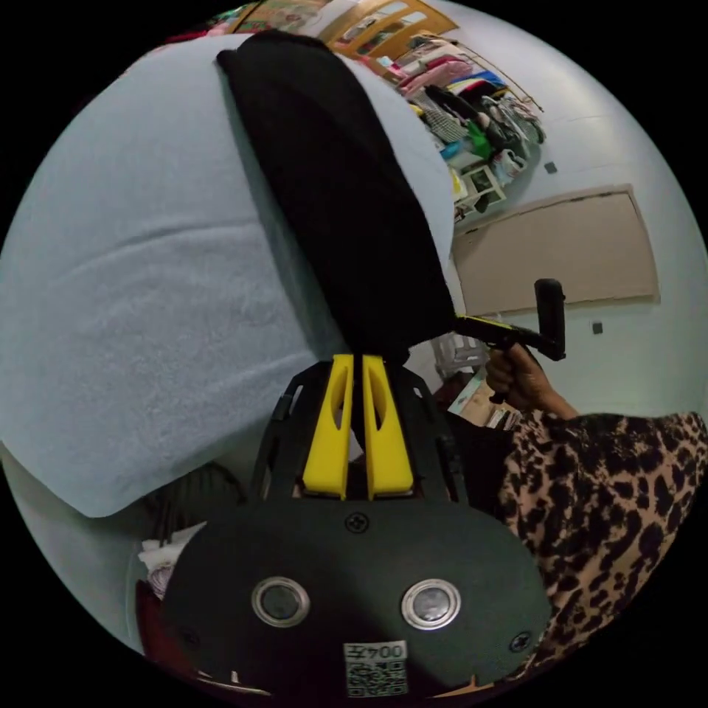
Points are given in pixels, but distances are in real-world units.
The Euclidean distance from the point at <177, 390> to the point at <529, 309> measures 2.27 m.
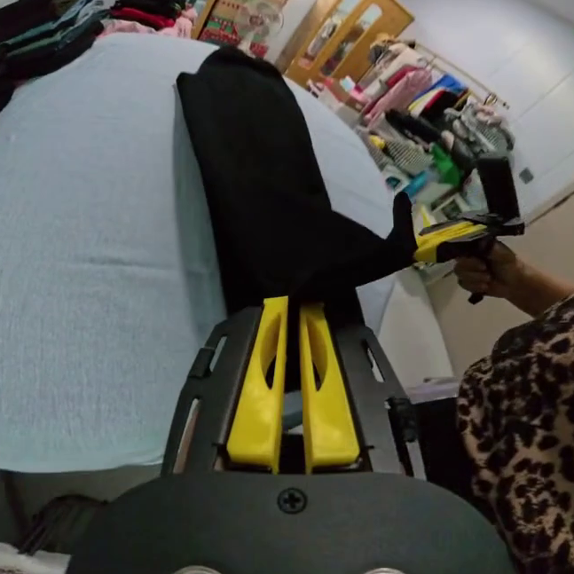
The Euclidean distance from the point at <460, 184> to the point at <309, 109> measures 1.59 m.
